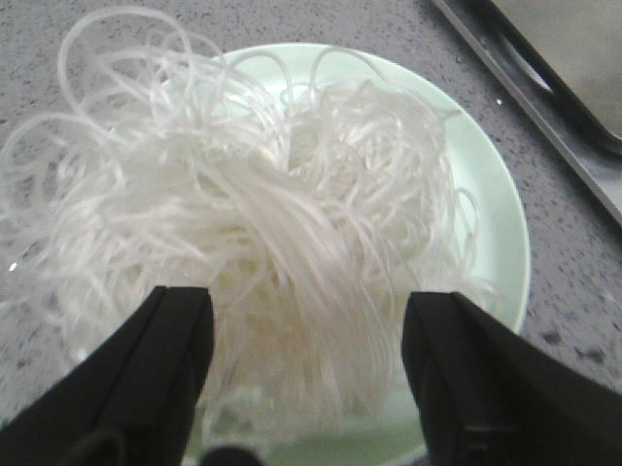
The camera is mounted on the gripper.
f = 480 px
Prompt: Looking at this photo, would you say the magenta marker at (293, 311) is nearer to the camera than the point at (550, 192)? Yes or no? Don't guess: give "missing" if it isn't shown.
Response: missing

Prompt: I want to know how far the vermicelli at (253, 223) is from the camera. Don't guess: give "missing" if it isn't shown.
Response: 145 millimeters.

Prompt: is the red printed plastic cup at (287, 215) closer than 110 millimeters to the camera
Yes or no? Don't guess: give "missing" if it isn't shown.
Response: missing

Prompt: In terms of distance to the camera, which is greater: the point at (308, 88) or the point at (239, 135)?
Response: The point at (308, 88).

